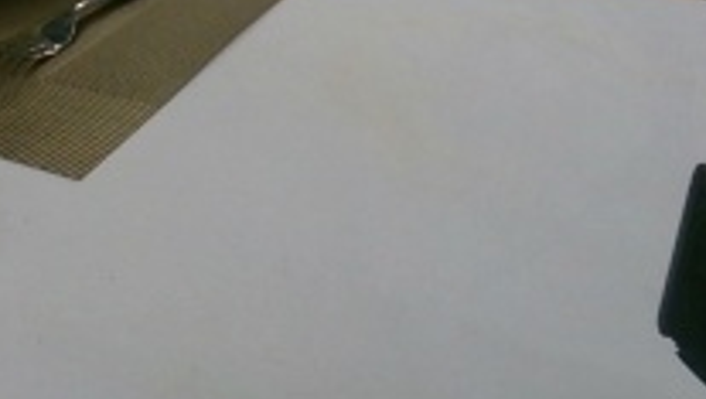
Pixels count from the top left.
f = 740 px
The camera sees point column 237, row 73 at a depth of 28.9 cm.
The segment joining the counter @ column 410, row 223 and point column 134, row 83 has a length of 12.4 cm.
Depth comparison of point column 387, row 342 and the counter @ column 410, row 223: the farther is the counter @ column 410, row 223.
